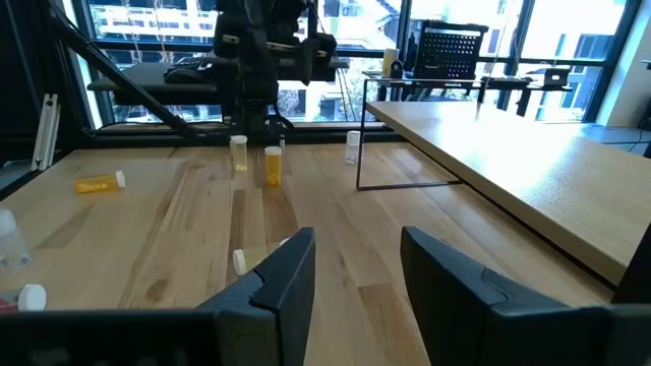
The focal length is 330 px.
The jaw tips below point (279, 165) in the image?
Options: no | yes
yes
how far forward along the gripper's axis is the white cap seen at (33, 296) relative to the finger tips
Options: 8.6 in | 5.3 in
5.3 in
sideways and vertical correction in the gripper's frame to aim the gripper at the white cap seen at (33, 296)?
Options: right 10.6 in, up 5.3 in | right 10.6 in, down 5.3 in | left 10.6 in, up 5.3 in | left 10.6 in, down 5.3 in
left 10.6 in, down 5.3 in
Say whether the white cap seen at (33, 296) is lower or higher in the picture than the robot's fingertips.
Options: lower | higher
lower
